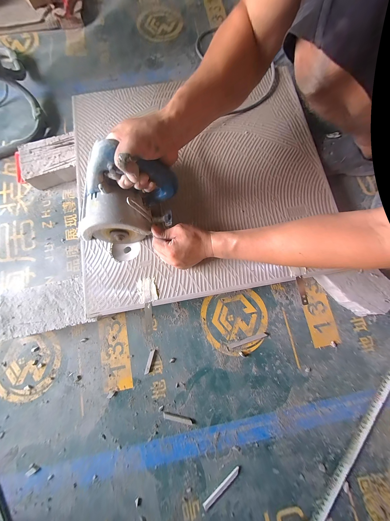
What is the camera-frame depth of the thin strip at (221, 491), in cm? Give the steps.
Opposite edges: (240, 468), (203, 509)
Real size across the view ≈ 11.5 cm
Size in pixels = √((240 - 203)² + (509 - 468)²) = 55 px
Focal length ≈ 170 px
Depth = focal length · real size / size in pixels = 170 · 11.5 / 55 = 35.5 cm
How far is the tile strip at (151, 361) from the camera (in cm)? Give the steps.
Opposite edges: (154, 348), (147, 374)
Real size across the view ≈ 6.2 cm
Size in pixels = √((154 - 147)² + (374 - 348)²) = 27 px
Depth = focal length · real size / size in pixels = 170 · 6.2 / 27 = 39.0 cm
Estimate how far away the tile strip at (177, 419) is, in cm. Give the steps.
Opposite edges: (162, 414), (194, 423)
Real size across the view ≈ 7.0 cm
Size in pixels = √((194 - 162)² + (423 - 414)²) = 33 px
Depth = focal length · real size / size in pixels = 170 · 7.0 / 33 = 36.1 cm
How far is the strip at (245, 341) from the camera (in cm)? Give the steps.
Opposite edges: (227, 348), (268, 333)
Real size across the view ≈ 10.3 cm
Size in pixels = √((268 - 227)² + (348 - 333)²) = 44 px
Depth = focal length · real size / size in pixels = 170 · 10.3 / 44 = 39.8 cm
